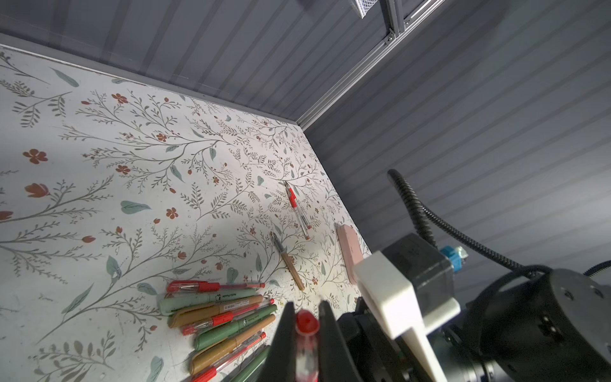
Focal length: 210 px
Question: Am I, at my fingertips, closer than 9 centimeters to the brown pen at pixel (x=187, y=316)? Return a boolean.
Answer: false

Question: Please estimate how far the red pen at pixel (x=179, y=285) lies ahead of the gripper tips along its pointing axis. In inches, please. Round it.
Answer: 5

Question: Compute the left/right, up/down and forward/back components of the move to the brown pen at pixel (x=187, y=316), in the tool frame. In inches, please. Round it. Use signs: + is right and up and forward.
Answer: [-5, -6, 4]

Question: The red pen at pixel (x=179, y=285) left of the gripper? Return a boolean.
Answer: true

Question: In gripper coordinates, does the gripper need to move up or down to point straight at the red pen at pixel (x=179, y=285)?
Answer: down

